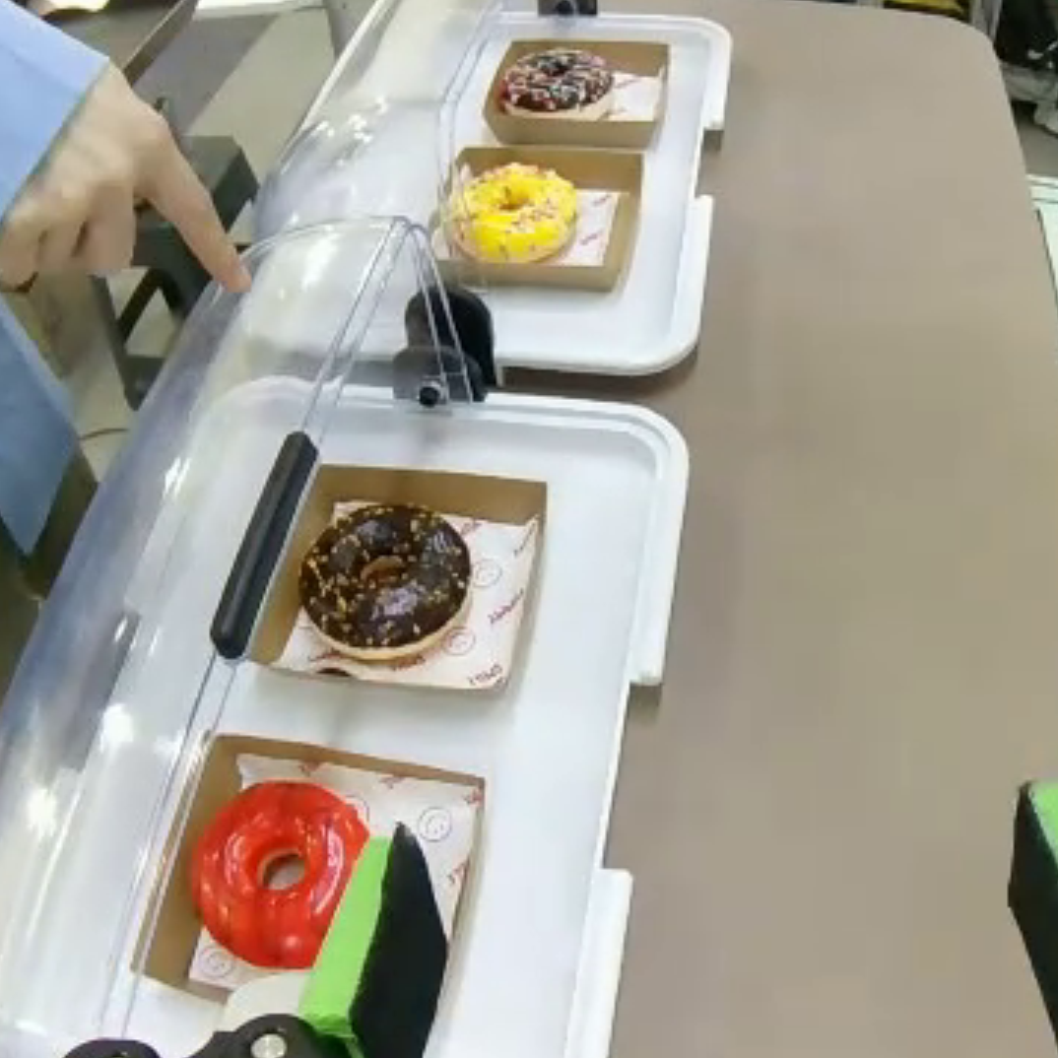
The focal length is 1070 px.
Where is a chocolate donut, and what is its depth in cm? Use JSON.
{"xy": [560, 78], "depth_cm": 82.5}
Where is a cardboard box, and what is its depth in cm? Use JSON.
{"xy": [613, 128], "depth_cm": 79.8}
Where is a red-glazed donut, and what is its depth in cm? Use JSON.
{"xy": [270, 823], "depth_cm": 47.0}
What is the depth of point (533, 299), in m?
0.706
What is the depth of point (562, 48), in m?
0.867
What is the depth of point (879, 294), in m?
0.731
